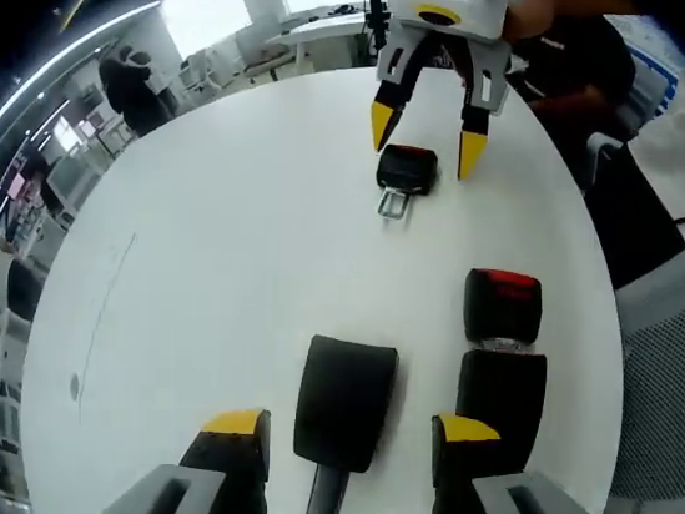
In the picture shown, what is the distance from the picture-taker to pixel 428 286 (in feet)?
0.603

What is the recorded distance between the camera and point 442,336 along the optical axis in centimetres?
16.2

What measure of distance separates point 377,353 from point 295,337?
0.066 m

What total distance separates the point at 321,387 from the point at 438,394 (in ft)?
0.243

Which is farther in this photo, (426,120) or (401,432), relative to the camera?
(426,120)

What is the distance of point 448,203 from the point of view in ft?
0.734

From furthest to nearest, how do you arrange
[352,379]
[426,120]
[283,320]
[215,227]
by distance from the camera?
[426,120] > [215,227] > [283,320] > [352,379]

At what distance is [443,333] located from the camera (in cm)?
16.2

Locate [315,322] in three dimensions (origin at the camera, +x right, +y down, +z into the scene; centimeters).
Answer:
(-1.9, 4.6, 18.2)

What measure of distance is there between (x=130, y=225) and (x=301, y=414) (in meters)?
0.395

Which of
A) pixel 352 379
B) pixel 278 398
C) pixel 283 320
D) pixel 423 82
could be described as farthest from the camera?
pixel 423 82

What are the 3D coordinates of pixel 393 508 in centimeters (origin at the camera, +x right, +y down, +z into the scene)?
(3.1, 14.9, 10.3)

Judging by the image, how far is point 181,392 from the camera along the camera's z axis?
0.164m

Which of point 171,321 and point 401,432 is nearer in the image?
point 401,432

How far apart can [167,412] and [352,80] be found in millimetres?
580

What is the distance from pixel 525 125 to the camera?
0.295 meters

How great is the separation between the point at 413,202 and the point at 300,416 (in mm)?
193

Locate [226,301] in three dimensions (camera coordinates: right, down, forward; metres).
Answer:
(-0.098, 0.035, 0.206)

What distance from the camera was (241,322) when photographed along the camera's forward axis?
0.630ft

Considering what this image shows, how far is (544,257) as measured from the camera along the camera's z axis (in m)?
0.179

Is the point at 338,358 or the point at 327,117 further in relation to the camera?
the point at 327,117

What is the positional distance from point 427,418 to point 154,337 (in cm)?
24.3

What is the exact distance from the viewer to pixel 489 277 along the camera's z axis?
14.9 cm
